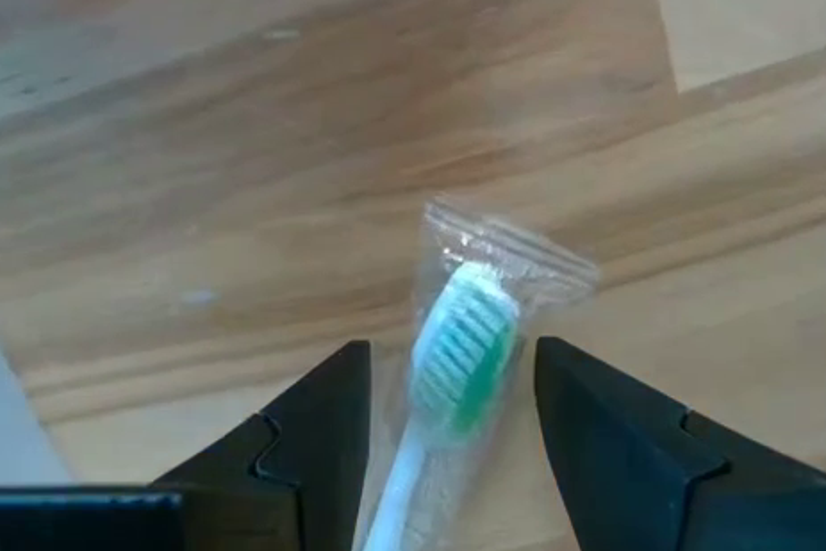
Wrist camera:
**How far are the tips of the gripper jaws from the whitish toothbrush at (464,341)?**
0.4 centimetres

